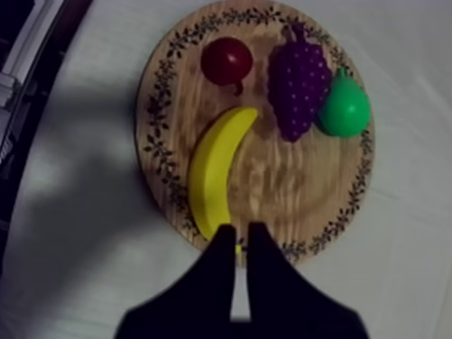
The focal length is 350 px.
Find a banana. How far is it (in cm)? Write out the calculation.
Pixel: (218, 143)
Opposite edges: (200, 232), (231, 110)
Size in pixels = sqrt((231 - 200)^2 + (232 - 110)^2) = 126 px
Actual size: about 11.8 cm
Distance = focal length * actual size / size in pixels = 350 * 11.8 / 126 = 32.8 cm
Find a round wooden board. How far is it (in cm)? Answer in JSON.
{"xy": [299, 181], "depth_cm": 39.7}
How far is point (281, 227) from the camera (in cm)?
38.0
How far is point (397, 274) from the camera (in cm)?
48.7
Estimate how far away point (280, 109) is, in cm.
36.9
